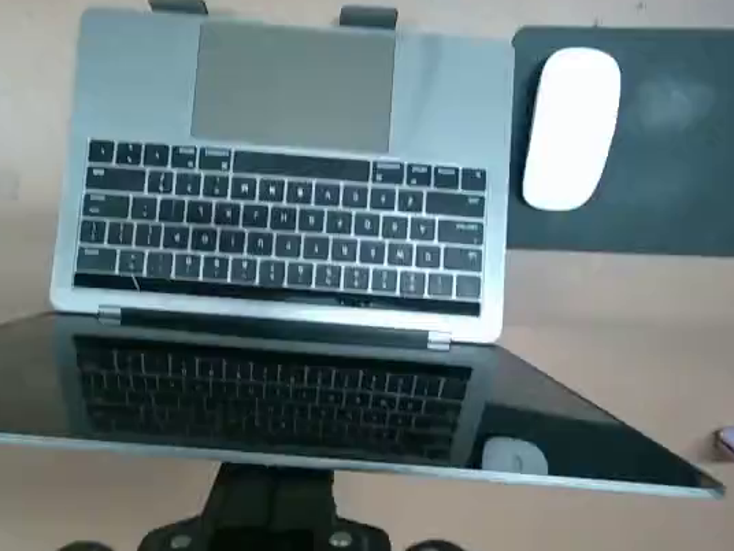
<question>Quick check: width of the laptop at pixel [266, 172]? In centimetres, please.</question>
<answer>approximately 20.2 cm</answer>
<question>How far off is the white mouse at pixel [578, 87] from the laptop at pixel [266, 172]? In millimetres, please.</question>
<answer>approximately 229 mm</answer>
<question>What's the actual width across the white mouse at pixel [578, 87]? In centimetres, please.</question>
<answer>approximately 5.9 cm</answer>
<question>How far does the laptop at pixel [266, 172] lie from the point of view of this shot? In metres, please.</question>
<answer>approximately 0.359 m</answer>
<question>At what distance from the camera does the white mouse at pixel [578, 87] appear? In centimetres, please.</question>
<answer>approximately 37.2 cm</answer>
